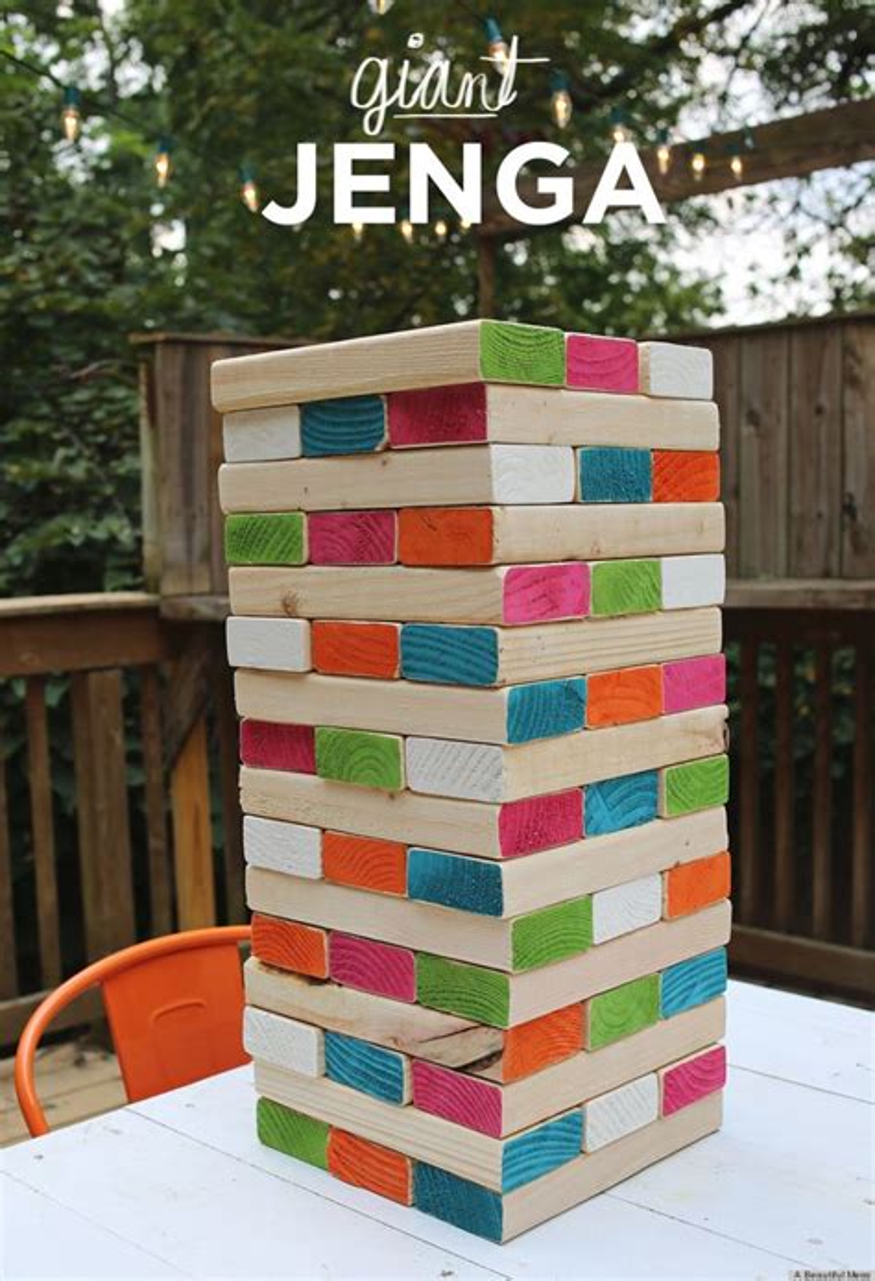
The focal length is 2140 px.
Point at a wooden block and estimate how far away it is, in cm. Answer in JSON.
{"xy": [401, 478], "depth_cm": 139.6}
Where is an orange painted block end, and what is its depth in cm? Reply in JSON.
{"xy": [445, 536], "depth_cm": 137.2}
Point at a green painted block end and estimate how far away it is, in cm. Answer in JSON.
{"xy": [521, 353], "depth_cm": 136.5}
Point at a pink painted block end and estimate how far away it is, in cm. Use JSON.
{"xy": [438, 416], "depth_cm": 137.0}
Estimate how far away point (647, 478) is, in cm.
147.4
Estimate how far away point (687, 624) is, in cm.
151.3
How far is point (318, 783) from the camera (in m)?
1.48
